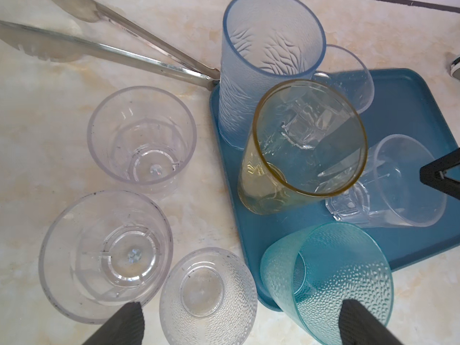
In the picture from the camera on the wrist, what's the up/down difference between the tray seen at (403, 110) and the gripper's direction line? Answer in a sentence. In the wrist camera image, the vertical offset of the tray from the gripper's pointing line is 0.2 cm up.
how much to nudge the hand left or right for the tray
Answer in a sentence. With respect to the gripper tips, the lateral displacement of the tray is 27.0 cm right.
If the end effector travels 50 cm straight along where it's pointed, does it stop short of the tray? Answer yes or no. No.
